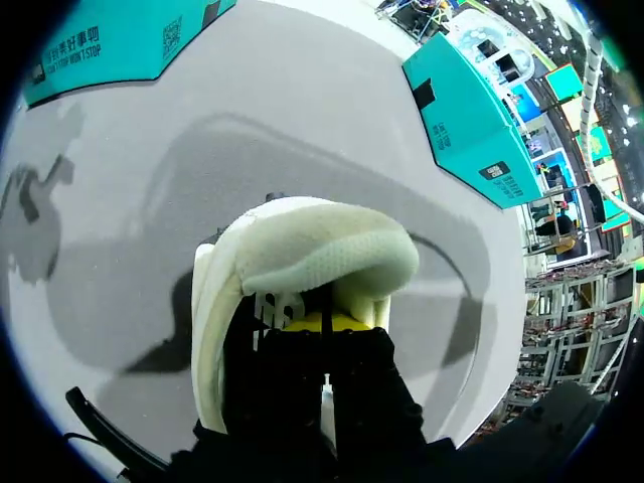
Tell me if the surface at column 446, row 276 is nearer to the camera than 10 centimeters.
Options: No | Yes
No
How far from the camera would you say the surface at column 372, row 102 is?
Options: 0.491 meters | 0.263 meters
0.263 meters
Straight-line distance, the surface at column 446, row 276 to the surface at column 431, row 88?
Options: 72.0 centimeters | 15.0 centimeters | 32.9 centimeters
32.9 centimeters
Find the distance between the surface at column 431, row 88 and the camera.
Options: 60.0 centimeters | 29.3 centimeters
29.3 centimeters
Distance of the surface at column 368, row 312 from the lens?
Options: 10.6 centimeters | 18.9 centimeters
10.6 centimeters
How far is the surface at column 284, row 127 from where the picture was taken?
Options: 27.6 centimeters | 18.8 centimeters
18.8 centimeters
